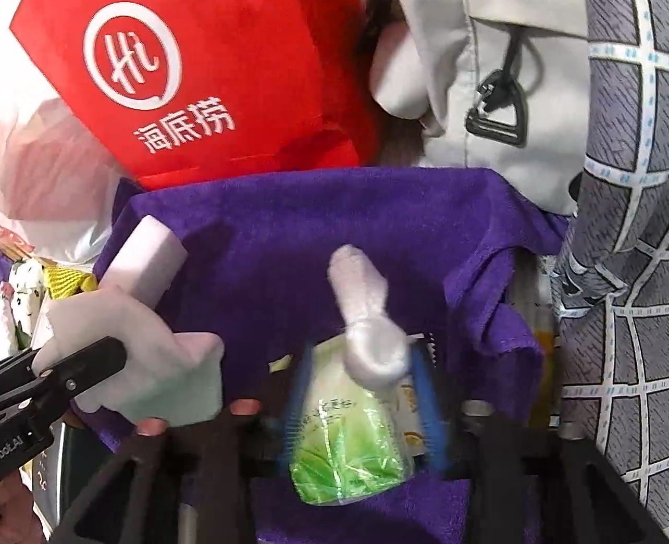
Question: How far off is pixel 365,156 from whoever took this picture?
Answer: 20.5 cm

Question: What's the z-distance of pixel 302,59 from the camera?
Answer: 13.7 cm

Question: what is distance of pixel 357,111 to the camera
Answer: 18.4 cm

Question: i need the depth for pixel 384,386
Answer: 12.6 cm

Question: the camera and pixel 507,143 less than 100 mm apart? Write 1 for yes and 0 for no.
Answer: 0

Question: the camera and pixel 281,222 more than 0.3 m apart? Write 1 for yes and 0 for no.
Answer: 0

